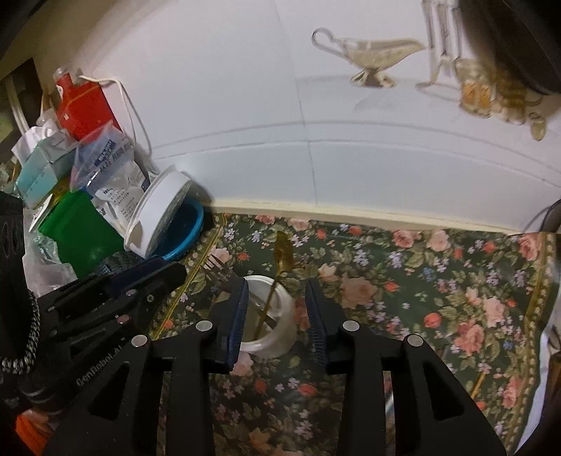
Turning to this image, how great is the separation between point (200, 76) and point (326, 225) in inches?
12.89

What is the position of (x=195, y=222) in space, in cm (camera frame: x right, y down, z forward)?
(-16.8, -2.1, 44.1)

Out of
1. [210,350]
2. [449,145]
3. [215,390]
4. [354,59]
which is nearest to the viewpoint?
[210,350]

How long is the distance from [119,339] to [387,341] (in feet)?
0.36

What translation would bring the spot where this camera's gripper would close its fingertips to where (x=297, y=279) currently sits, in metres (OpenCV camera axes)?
(0.035, 0.039, 0.211)

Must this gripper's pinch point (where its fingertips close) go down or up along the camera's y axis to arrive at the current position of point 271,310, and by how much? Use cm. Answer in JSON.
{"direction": "down", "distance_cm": 5.5}

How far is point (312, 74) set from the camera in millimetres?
211

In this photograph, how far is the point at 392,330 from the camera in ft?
0.80

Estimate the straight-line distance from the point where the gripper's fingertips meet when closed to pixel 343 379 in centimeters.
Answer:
20.0

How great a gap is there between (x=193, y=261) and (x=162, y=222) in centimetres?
10.5

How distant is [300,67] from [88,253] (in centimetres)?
50.2

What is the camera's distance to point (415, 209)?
0.30 metres

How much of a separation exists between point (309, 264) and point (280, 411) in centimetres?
23.6

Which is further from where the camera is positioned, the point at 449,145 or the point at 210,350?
the point at 449,145

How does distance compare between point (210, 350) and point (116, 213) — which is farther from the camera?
point (116, 213)

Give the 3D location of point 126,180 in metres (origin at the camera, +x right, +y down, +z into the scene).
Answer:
(-0.290, -0.102, 0.344)

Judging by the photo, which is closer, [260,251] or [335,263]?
[335,263]

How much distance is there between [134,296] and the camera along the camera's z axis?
0.10 m

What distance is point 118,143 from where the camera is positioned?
1.058ft

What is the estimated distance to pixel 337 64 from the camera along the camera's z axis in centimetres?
19.1

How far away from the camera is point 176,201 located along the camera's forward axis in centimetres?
37.6

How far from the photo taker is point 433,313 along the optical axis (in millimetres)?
238

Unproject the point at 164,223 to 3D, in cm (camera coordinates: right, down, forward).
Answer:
(-20.7, -1.5, 37.3)

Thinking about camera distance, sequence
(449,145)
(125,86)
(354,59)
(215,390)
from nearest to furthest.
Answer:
(354,59) < (449,145) < (215,390) < (125,86)

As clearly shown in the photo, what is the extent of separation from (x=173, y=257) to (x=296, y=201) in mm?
255

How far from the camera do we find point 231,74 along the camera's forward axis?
0.784 feet

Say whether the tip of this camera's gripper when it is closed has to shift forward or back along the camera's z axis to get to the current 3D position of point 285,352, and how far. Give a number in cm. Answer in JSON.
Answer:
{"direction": "forward", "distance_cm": 13.3}
